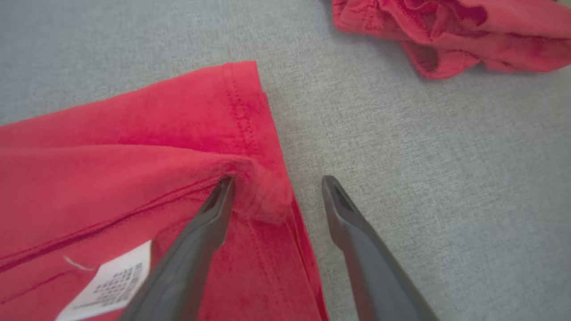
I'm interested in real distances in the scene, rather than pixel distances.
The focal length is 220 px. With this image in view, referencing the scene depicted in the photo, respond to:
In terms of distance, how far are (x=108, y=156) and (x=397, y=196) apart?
0.156 metres

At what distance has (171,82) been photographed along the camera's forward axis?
12.4 centimetres

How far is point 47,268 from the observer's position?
101 millimetres

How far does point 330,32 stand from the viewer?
5.94 inches

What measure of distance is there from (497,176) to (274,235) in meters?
0.135

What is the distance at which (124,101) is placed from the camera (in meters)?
0.123

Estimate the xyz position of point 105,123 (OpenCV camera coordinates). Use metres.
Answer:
(-0.101, -0.030, 0.121)

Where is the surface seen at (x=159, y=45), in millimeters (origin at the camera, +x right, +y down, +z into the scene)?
(-86, -89, 147)

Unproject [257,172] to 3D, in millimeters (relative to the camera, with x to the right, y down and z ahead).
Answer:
(-14, -2, 107)

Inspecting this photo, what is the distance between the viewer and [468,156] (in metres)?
0.129

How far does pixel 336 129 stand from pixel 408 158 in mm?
45

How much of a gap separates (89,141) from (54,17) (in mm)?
140

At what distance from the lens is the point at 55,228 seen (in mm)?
102

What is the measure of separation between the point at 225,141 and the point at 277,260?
0.069 metres

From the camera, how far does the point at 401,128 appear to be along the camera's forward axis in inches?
5.18

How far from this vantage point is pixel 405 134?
131mm

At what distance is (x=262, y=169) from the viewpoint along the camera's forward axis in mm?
109

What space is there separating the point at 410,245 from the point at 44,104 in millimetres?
236

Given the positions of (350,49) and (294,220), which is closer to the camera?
(294,220)

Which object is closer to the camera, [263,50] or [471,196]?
[471,196]

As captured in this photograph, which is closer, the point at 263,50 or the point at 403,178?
the point at 403,178
